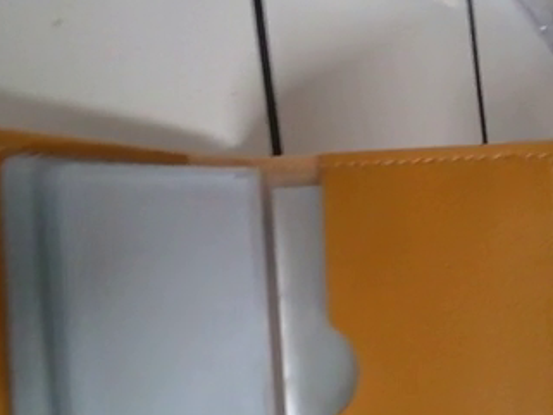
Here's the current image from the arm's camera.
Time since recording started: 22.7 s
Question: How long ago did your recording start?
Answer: 22.7 seconds

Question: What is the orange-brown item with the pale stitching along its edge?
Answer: It looks like an open wallet or card holder.

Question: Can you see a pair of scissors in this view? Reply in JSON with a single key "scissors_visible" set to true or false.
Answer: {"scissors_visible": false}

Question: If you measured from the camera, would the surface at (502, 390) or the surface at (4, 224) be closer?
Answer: the surface at (4, 224)

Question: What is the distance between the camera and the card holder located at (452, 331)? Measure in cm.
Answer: 15.5 centimeters

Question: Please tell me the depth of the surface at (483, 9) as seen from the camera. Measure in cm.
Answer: 25.0 centimeters

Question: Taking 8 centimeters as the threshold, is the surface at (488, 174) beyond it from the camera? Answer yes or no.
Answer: yes

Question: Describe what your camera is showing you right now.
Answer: An open orange-brown wallet or card holder with clear plastic sleeves inside lies on a white surface. The surface has thin dark lines running across it, and the picture is somewhat blurry.

